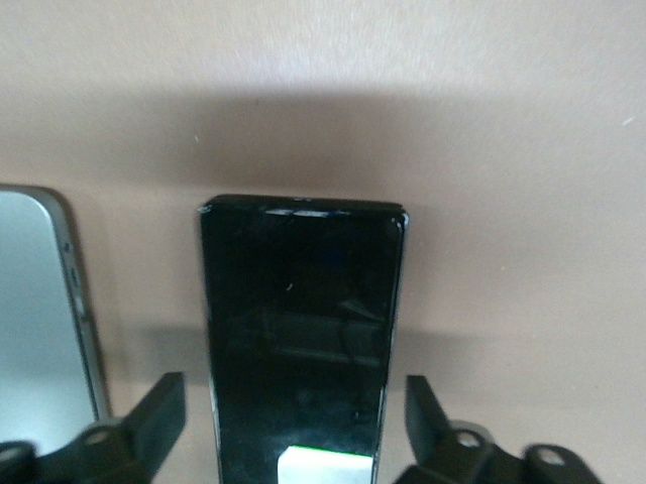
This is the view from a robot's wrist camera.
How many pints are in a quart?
Two pints.
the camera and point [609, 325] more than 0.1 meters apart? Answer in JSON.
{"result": true}
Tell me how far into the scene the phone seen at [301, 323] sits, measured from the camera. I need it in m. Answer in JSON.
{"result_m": 0.139}
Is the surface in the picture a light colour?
Yes, it's beige.
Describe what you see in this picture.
A dark, glossy phone lies on a beige surface between two black gripper fingers, with part of a silvery-grey device at the left edge.
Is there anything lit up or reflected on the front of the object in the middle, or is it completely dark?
It's mostly dark, with a bright white patch near the bottom.
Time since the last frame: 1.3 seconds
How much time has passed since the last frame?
1.3 seconds have passed since the last frame.
